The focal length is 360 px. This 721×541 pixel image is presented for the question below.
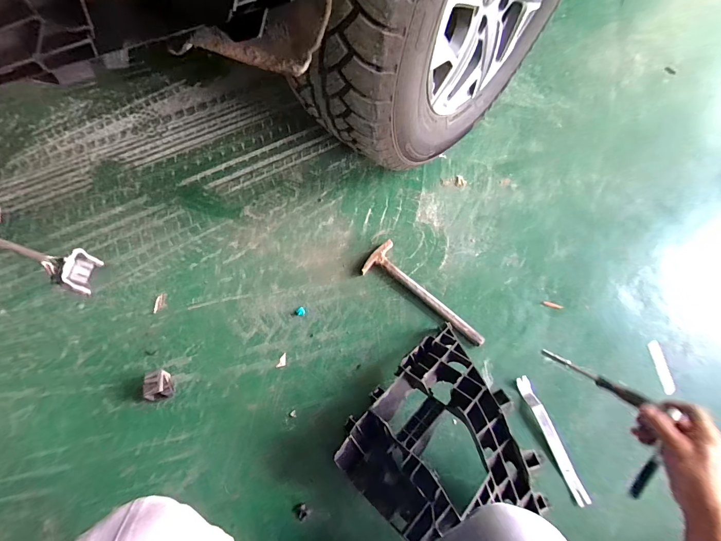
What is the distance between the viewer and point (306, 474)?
664 mm

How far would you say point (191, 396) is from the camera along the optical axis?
0.72 metres

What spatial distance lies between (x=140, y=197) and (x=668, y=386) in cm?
123.9

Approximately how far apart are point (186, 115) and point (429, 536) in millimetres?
1114

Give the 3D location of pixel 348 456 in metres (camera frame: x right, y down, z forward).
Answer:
(-0.021, 0.324, 0.628)

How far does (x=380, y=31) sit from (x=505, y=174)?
608 millimetres

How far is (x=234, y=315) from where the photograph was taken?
78.4 centimetres

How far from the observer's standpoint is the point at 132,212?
0.89 meters

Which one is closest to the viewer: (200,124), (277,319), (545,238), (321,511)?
(321,511)

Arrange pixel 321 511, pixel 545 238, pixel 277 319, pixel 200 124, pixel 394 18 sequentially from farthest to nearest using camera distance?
pixel 200 124, pixel 545 238, pixel 277 319, pixel 321 511, pixel 394 18

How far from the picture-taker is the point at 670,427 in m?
0.48

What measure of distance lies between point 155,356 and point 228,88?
0.76 m

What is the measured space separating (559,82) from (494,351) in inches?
32.62

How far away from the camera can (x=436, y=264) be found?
2.710 feet

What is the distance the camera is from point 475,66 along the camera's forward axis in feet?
2.46

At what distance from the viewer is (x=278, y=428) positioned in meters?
0.69

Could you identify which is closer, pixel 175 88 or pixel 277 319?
pixel 277 319

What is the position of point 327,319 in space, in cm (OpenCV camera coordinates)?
(-7.2, 10.5, 78.2)

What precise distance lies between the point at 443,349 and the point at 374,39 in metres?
0.51

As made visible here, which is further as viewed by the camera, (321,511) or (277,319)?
(277,319)

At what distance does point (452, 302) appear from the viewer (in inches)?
31.14

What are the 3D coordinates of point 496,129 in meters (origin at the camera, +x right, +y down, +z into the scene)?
(0.370, -0.384, 0.980)

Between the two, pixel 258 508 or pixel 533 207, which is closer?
pixel 258 508
